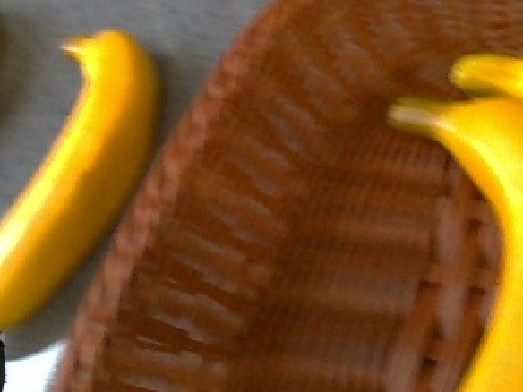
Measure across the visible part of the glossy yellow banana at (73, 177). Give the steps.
Physical span: about 16.5 cm
Opposite edges: (10, 326), (133, 40)
Span in the image = sqrt((133 - 10)^2 + (326 - 40)^2) = 311 px
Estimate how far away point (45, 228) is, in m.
0.328
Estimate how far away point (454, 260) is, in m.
0.281
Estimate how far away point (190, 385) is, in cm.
27.0
